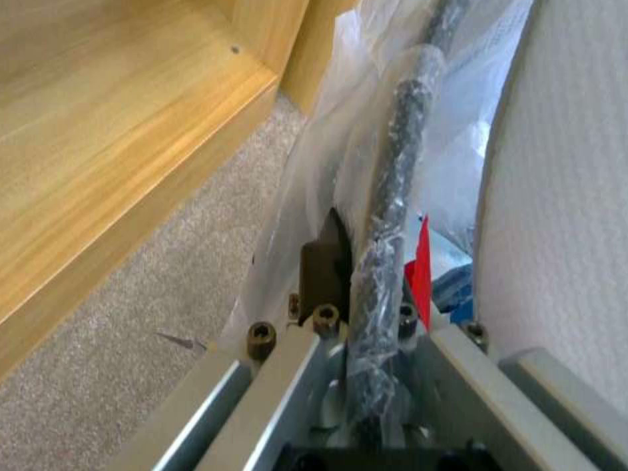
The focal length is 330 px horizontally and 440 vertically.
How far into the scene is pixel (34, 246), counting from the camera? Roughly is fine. 31 centimetres.
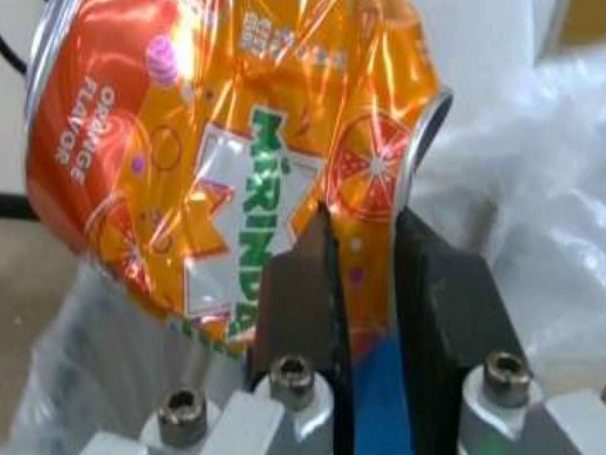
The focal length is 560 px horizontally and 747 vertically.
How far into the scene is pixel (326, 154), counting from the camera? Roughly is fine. 13 centimetres.
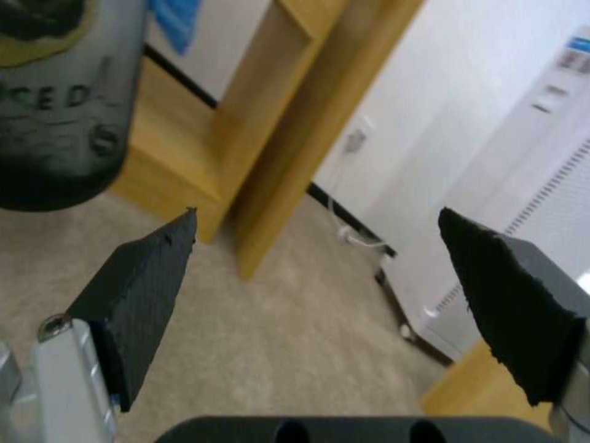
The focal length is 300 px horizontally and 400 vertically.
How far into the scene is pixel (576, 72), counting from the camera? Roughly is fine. 110 centimetres.
